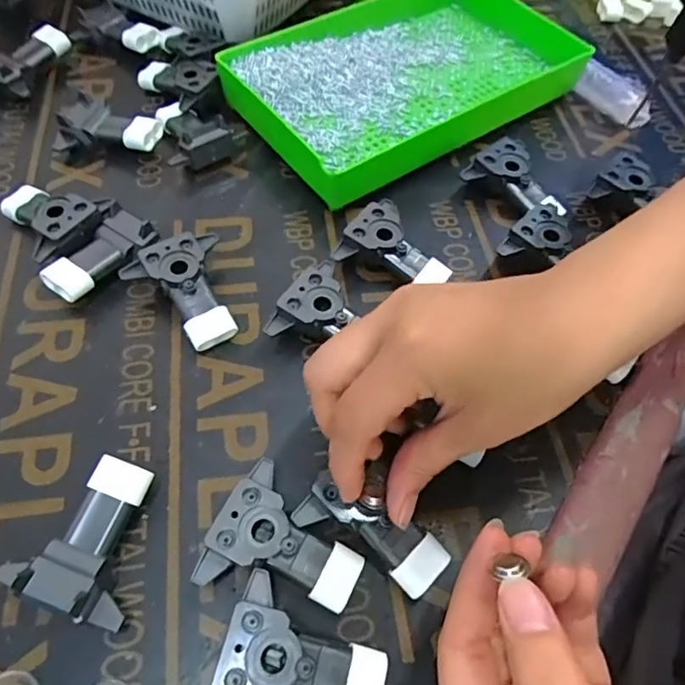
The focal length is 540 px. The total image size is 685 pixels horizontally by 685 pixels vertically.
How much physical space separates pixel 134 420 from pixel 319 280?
12.3 cm

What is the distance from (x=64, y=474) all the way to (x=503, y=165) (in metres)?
0.317

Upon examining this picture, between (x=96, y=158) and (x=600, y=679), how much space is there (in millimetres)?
409

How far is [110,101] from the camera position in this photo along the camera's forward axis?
16.09 inches

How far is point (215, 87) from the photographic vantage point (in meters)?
0.392

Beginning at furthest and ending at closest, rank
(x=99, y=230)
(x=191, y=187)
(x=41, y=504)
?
1. (x=191, y=187)
2. (x=99, y=230)
3. (x=41, y=504)

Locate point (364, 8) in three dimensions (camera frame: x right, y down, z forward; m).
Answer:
(0.018, -0.270, 0.435)

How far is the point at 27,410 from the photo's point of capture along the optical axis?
278 millimetres

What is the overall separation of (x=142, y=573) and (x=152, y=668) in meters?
0.038

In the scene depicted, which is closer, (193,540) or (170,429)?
(193,540)

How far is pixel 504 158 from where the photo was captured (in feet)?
1.177

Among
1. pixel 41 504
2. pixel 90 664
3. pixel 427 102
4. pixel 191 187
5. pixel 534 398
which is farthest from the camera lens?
pixel 427 102

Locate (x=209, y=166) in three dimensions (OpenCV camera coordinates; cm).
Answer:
(-9.1, -12.1, 36.9)

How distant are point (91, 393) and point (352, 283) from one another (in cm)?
15.9

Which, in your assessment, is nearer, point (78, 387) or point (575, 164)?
point (78, 387)

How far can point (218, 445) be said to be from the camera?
0.899ft

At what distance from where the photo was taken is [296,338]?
30.8cm

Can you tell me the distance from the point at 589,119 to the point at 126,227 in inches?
13.98

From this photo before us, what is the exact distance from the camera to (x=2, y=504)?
254mm

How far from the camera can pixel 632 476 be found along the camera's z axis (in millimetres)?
263

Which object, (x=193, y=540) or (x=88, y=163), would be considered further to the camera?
(x=88, y=163)

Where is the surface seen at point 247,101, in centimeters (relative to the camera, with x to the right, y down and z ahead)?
(-6.5, -16.4, 36.6)

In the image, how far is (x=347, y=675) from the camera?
211 millimetres
